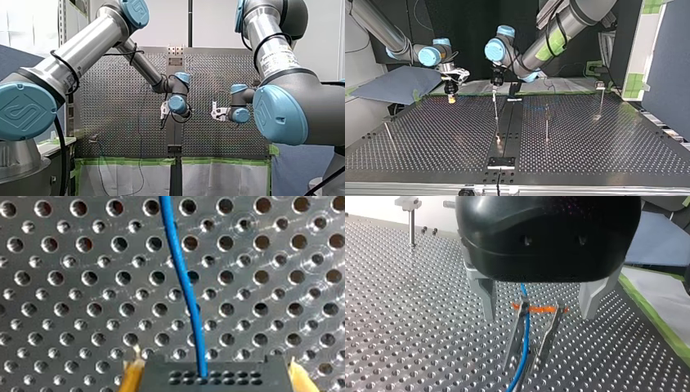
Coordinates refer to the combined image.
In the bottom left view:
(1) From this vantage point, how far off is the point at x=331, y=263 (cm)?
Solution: 23.4 cm
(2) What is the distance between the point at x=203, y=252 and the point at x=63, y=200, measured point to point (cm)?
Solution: 8.1 cm
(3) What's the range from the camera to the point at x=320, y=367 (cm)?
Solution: 26.2 cm
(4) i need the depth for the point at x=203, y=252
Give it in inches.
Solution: 9.6 in
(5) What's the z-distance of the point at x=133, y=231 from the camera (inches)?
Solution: 9.7 in
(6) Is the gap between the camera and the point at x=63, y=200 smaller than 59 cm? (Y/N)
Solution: Y
